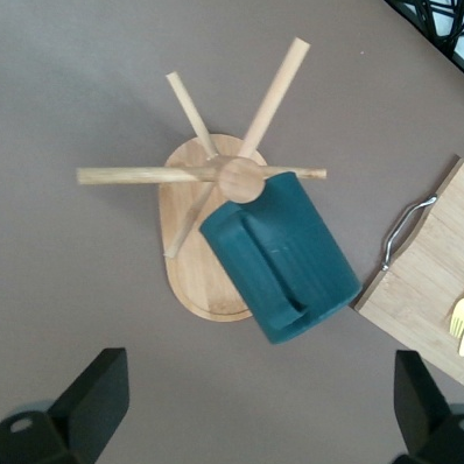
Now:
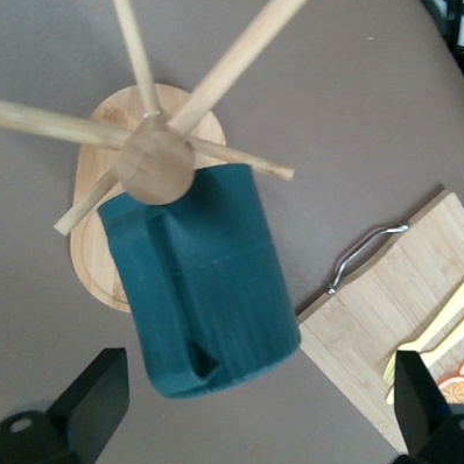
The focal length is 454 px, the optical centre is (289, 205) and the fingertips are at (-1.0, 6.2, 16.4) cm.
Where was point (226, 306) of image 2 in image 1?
[302, 267]
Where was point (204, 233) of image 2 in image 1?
[275, 222]
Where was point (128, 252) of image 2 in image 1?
[233, 242]
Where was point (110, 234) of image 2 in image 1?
[216, 238]
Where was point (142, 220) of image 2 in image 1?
[238, 220]
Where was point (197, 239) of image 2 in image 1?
[272, 227]
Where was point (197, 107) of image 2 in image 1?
[253, 140]
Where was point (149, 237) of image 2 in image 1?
[244, 229]
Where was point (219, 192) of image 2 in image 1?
[278, 193]
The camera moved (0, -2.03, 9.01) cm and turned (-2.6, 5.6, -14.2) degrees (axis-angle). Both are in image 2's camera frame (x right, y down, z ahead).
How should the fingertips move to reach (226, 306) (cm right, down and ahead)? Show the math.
In image 1: (302, 267)
Lens distortion: small
Without the rotation = (302, 267) rotated by (2.6, -5.6, 14.2) degrees = (245, 242)
Parallax in y = 242 − 306 = -64 px
Pixels from centre = 242 − 205 = 37 px
Depth = (focal length × move down − pixels from centre × move ahead) ÷ parallax = (454 × (-2.03) − 37 × 9.01) ÷ (-64) = (-921.62 − 333.37) ÷ (-64) = -1254.99 ÷ (-64) = 19.6 cm
Right of the camera = (x − centre x) × depth ÷ focal length = (226 − 289) × 19.6 ÷ 454 = -2.7 cm
Down from the camera = (y − centre y) × depth ÷ focal length = (306 − 205) × 19.6 ÷ 454 = 4.4 cm
Offset = (right, down, depth) − fingertips = (-2.7, 4.4, 19.6) − (-1.0, 6.2, 16.4) = (-1.7, -1.8, 3.2) cm
Is that point where the fingertips would close? no
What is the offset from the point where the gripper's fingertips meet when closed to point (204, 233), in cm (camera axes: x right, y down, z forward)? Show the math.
In image 1: (275, 222)
Lens distortion: small
Without the rotation = (275, 222) rotated by (2.6, -5.6, 14.2) degrees = (230, 192)
Parallax in y = 192 − 233 = -41 px
Pixels from centre = 192 − 205 = -13 px
Depth = (focal length × move down − pixels from centre × move ahead) ÷ parallax = (454 × (-2.03) − (-13) × 9.01) ÷ (-41) = (-921.62 − (-117.13)) ÷ (-41) = -804.49 ÷ (-41) = 19.6 cm
Right of the camera = (x − centre x) × depth ÷ focal length = (204 − 289) × 19.6 ÷ 454 = -3.7 cm
Down from the camera = (y − centre y) × depth ÷ focal length = (233 − 205) × 19.6 ÷ 454 = 1.2 cm
Offset = (right, down, depth) − fingertips = (-3.7, 1.2, 19.6) − (-1.0, 6.2, 16.4) = (-2.7, -5.0, 3.2) cm
Is that point where the fingertips would close? no
